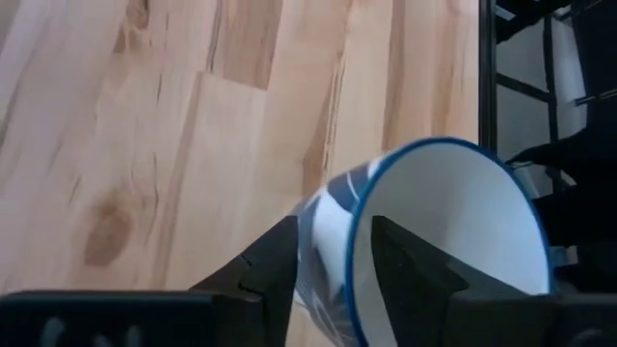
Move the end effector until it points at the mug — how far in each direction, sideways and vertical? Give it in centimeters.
3.8 cm to the right, 1.2 cm up
